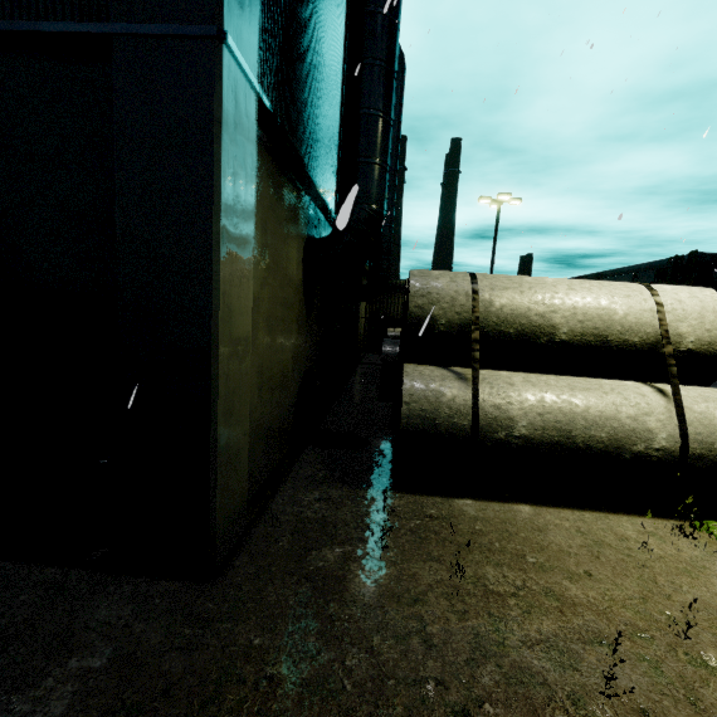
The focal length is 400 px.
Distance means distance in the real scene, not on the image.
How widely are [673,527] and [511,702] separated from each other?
168 inches

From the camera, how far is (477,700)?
2953 millimetres

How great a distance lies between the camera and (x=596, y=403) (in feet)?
20.8

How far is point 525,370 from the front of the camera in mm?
7356

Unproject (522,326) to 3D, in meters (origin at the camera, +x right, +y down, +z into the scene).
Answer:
(2.84, -0.55, 7.01)

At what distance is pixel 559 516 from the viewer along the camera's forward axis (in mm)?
5995

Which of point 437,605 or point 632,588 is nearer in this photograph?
point 437,605

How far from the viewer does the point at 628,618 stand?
155 inches

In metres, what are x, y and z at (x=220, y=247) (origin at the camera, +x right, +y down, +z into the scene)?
(-1.27, -1.02, 3.77)

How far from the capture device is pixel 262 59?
16.8ft

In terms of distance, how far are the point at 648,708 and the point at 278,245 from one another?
6.56m

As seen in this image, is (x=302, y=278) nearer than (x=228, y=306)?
No

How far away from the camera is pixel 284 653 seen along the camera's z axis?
128 inches

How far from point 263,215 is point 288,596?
4.64m

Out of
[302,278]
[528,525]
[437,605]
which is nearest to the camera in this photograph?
[437,605]

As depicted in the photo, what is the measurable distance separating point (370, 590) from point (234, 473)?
1.93 m

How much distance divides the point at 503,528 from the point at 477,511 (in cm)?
52

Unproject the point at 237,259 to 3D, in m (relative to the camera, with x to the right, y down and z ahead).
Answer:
(-1.25, -1.00, 4.18)

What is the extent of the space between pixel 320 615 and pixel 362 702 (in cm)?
92

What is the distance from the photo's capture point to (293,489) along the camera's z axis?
20.6ft

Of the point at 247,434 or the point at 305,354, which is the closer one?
the point at 247,434

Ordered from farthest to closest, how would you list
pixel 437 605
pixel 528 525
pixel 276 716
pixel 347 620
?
pixel 528 525 > pixel 437 605 > pixel 347 620 > pixel 276 716

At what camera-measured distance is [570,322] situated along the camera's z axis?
22.8 feet
